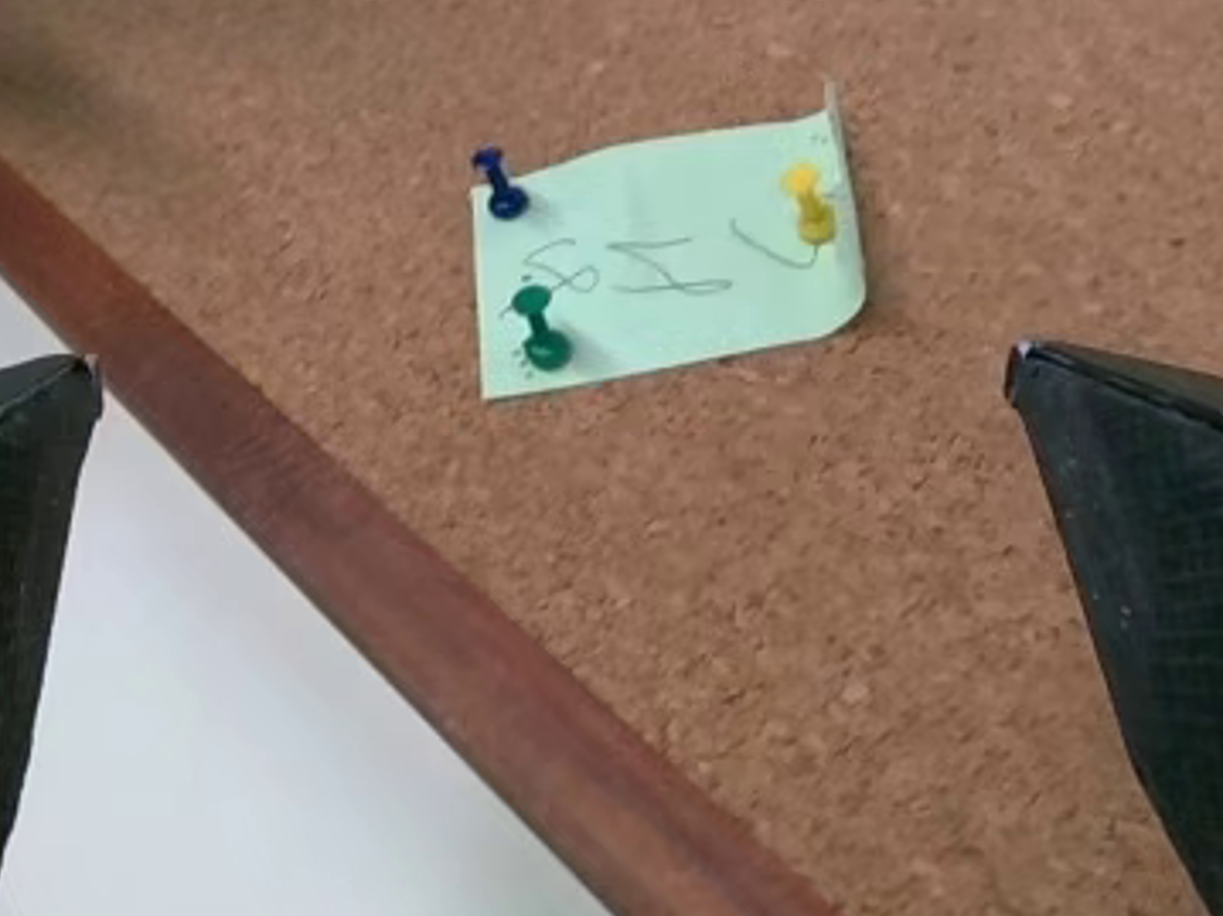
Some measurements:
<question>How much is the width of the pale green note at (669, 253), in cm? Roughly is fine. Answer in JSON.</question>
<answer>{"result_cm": 7}</answer>
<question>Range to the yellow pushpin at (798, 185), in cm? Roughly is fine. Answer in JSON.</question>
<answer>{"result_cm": 22}</answer>
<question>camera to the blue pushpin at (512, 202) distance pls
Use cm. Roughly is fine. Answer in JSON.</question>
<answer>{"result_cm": 25}</answer>
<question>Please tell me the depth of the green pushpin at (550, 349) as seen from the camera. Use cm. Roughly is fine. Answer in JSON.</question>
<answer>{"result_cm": 23}</answer>
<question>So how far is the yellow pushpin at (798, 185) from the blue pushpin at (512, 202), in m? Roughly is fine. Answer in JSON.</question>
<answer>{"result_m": 0.05}</answer>
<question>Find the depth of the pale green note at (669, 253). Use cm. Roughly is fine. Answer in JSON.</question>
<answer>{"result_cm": 23}</answer>
